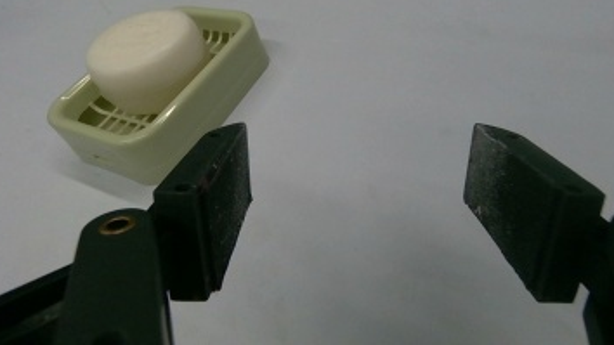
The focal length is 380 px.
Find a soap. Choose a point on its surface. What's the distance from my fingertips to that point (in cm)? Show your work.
Where the fingertips would meet: at (356, 165), depth: about 11.2 cm
Soap: at (146, 59), depth: about 19.6 cm
Forward = object depth - fingertip depth = 19.6 - 11.2 = 8.4 cm
Right of the fingertips: about -10.3 cm
Down from the fingertips: about -4.9 cm
Distance = sqrt(forward^2 + right^2 + down^2) = sqrt(8.4^2 + (-10.3)^2 + (-4.9)^2) = 14.2 cm
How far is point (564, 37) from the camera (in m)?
0.232
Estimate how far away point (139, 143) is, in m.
0.186
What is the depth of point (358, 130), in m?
0.209
